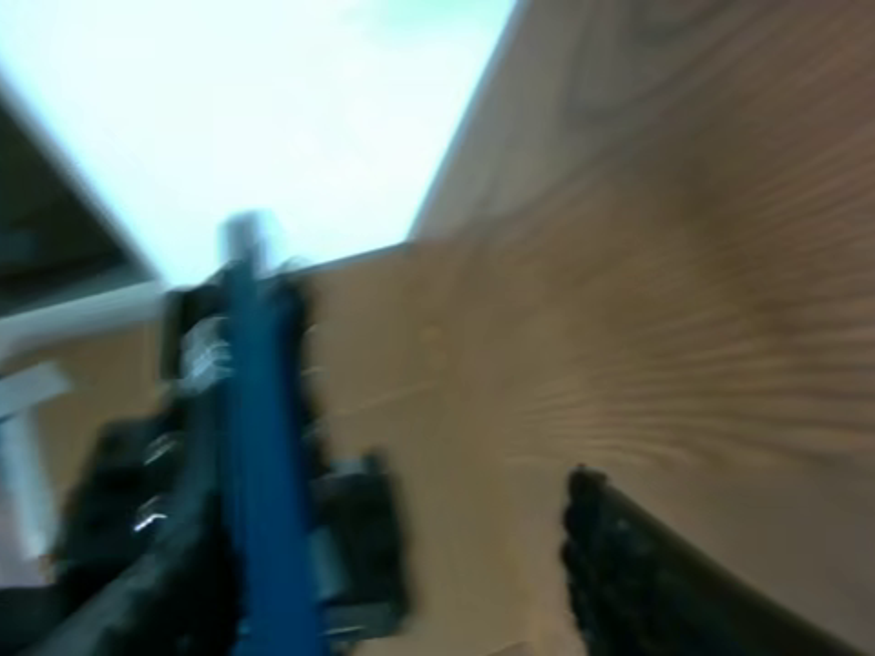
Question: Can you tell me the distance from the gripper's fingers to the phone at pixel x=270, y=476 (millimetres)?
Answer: 21

